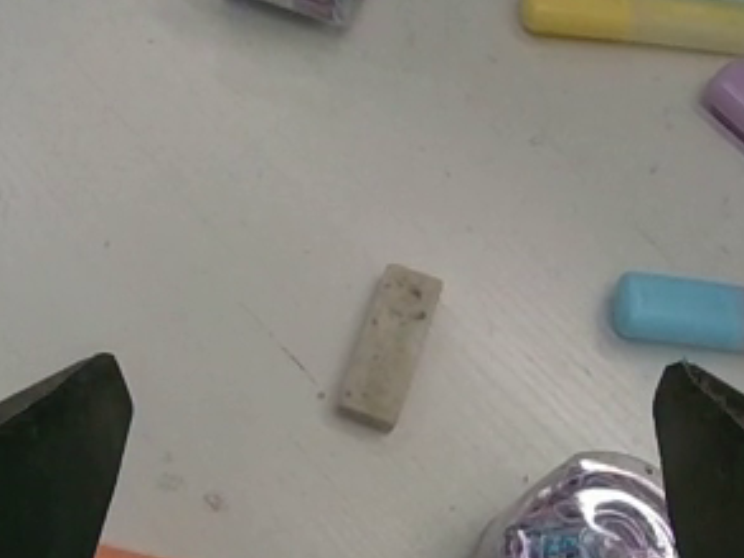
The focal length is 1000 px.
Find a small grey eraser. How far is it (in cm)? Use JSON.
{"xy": [384, 361], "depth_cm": 32.7}
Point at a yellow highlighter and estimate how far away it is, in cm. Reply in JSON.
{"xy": [559, 6], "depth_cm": 39.4}
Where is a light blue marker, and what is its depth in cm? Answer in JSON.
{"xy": [699, 313], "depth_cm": 34.5}
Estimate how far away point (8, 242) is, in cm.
33.4
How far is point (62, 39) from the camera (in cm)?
37.1
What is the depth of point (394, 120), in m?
0.379
